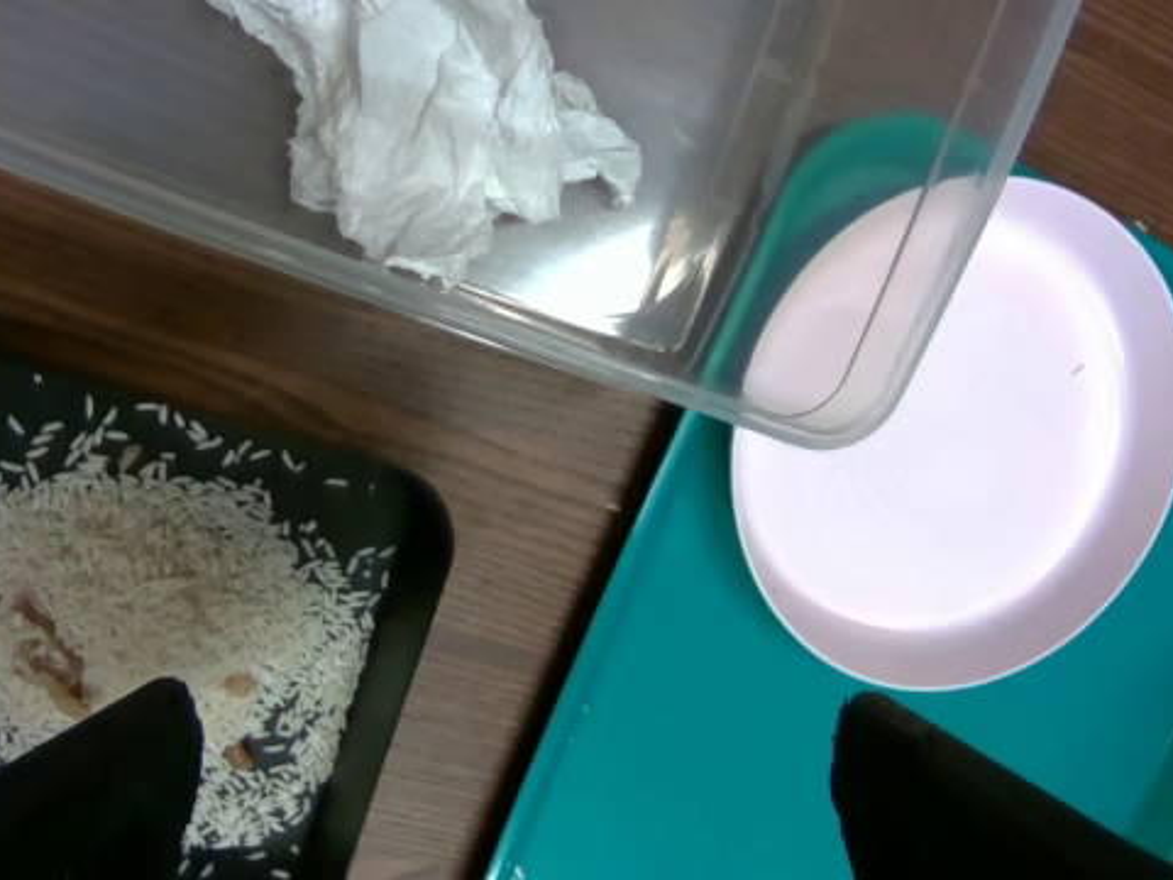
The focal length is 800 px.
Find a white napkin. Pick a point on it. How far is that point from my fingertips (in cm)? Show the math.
Where the fingertips would meet: pixel (512, 723), depth: about 9.5 cm
White napkin: pixel (445, 138), depth: about 21.1 cm
Ahead = object depth - fingertip depth = 21.1 - 9.5 = 11.6 cm
Right of the fingertips: about -1.9 cm
Down from the fingertips: about -11.5 cm
Straight-line distance = sqrt(ahead^2 + right^2 + down^2) = sqrt(11.6^2 + (-1.9)^2 + (-11.5)^2) = 16.4 cm
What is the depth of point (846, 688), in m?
0.315
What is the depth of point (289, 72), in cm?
23.6
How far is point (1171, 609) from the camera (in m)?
0.341
